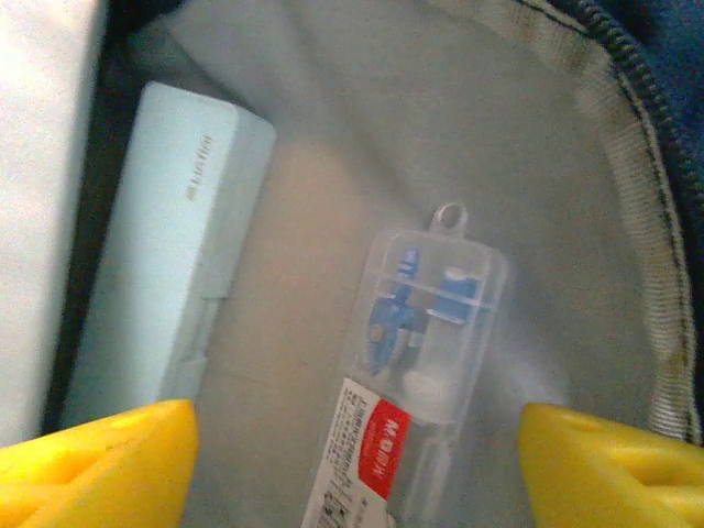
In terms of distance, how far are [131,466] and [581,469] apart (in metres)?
0.072

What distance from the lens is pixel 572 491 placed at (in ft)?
0.239

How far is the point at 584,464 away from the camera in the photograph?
0.227 ft

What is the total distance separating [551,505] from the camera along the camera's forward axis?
80mm

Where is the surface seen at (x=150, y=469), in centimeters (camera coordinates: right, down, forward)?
(-3.4, 3.5, 7.4)

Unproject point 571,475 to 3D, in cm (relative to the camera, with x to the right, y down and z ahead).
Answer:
(3.8, 3.6, 7.3)

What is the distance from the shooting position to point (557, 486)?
7.8cm

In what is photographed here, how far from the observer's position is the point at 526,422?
0.296 ft

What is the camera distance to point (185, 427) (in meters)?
0.089

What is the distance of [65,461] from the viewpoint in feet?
0.235

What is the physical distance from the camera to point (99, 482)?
61 mm

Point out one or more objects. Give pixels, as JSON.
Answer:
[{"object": "pale bluish-white box", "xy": [176, 253]}, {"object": "pencil case", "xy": [424, 330]}, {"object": "zipper", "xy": [664, 141]}]
